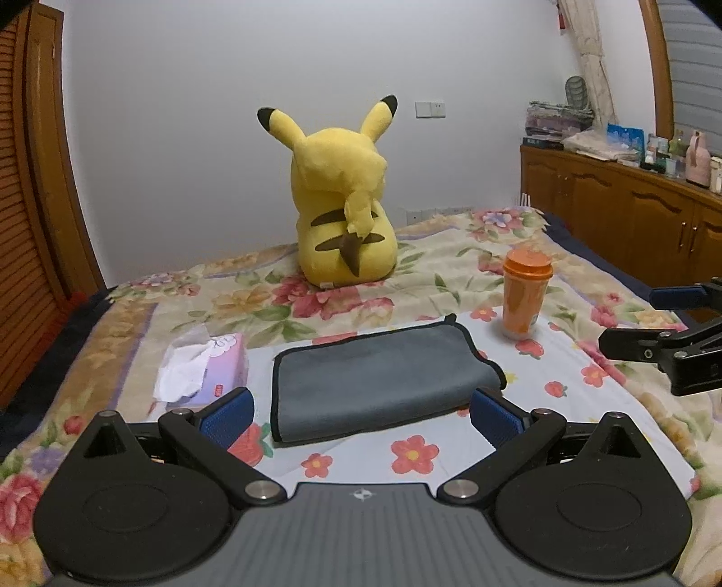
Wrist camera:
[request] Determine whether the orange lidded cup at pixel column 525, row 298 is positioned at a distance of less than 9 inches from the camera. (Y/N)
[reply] N
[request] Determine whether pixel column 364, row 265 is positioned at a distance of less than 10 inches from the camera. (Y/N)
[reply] N
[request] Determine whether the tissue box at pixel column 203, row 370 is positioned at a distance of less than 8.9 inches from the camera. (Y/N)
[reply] N
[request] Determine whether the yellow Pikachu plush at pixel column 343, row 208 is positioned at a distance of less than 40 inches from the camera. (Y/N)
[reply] Y
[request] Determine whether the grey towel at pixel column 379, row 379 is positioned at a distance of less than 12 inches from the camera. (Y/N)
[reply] N
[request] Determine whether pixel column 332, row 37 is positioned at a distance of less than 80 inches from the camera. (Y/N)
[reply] Y
